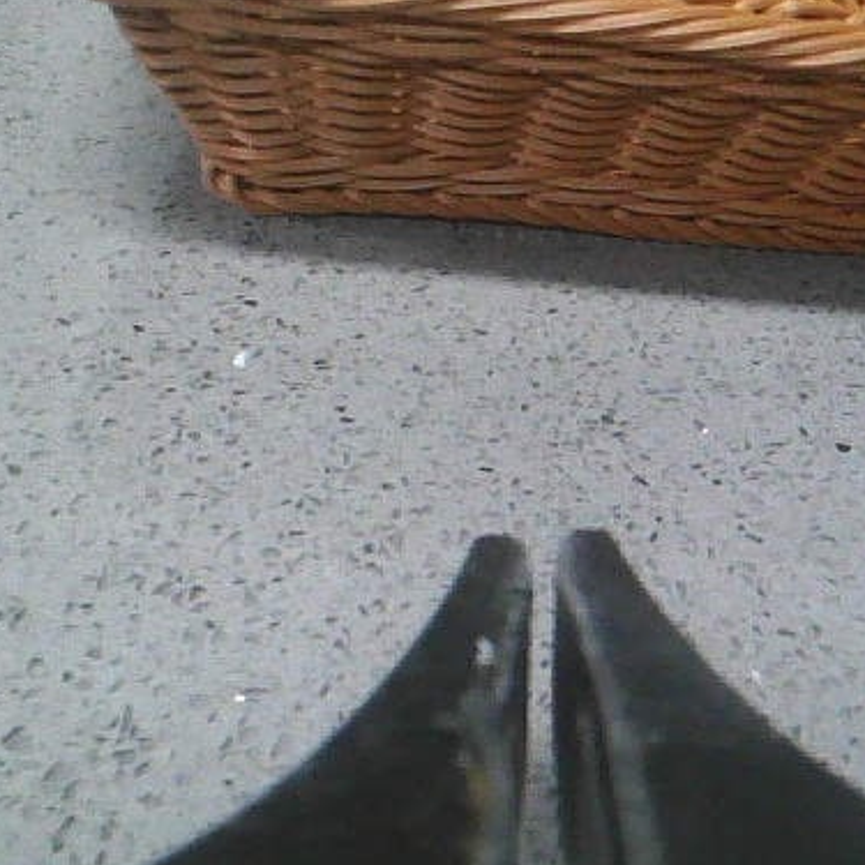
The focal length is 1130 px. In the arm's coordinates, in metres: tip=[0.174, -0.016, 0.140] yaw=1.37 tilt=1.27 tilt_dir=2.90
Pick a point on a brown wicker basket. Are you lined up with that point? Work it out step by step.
Brown wicker basket: at (824, 44)
Spot straight below the gripper: (479, 857)
Offset right in the picture ≈ 0.047 m
Offset up in the picture ≈ 0.120 m
Picture right, in the arm's axes = (cos(yaw), sin(yaw)) = (cos(1.37), sin(1.37)) = (0.199, 0.980)
Picture up, in the arm's axes = (-sin(yaw), cos(yaw)) = (-0.980, 0.199)
Move = offset right · picture right + offset up · picture up = 0.047 · (0.199, 0.980) + 0.120 · (-0.980, 0.199) = (-0.108, 0.070) m
New position = tip + move = (0.174, -0.016) + (-0.108, 0.070) = (0.066, 0.054) m
Distance to move = √((-0.108)² + 0.070²) = 0.129 m
Lined up (within 0.02 m)? 0.129 ≥ 0.02, so no
